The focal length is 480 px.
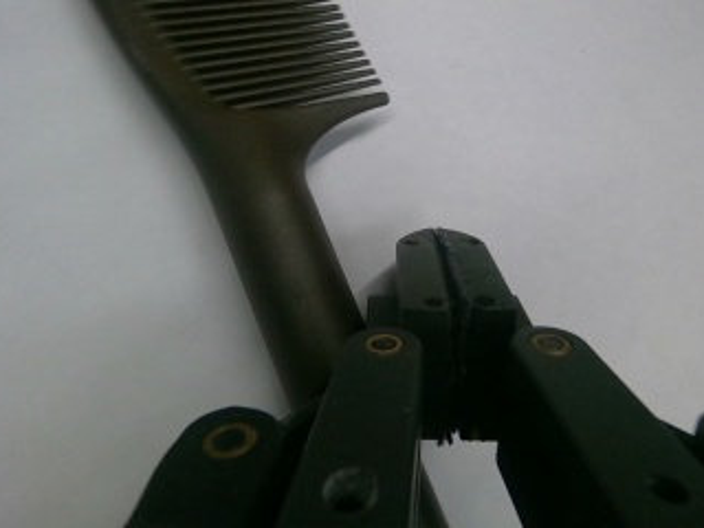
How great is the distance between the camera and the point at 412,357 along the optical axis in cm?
6.8

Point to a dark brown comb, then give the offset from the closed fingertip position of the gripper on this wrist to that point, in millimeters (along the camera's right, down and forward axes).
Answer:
(276,221), offset (-31, -10, -25)

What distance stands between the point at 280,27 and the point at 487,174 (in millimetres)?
61

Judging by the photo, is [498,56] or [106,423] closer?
[106,423]

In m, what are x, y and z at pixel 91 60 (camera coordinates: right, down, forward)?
(-0.053, -0.042, 0.102)

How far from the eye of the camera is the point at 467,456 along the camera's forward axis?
0.340 feet

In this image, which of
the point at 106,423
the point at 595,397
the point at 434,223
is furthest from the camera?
the point at 434,223

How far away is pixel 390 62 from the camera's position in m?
0.121

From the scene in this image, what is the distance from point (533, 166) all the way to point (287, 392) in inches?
3.50

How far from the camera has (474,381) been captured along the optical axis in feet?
0.256

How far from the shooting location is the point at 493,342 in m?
0.075

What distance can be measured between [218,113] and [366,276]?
1.79 inches

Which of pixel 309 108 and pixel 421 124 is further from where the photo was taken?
pixel 421 124

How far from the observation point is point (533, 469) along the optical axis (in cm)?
6.4

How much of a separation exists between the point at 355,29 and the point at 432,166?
0.130ft

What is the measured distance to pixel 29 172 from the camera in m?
0.094

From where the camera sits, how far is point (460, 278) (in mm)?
82

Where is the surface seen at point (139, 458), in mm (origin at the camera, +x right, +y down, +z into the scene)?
(-38, 35, 89)
